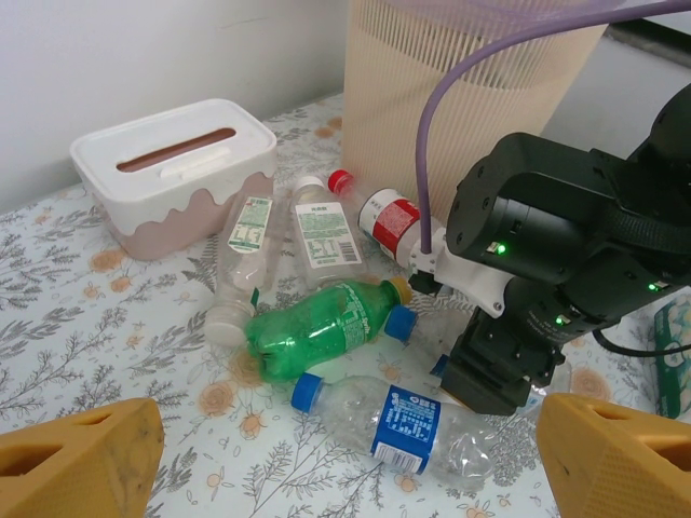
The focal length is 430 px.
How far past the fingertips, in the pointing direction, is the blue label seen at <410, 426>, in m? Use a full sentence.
Looking down the gripper's axis, the fingertips are behind the blue label seen at <410, 426> by 0.16m.
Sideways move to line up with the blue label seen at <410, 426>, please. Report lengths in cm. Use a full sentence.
With respect to the gripper tips, the lateral displacement of the blue label seen at <410, 426> is 5cm to the right.
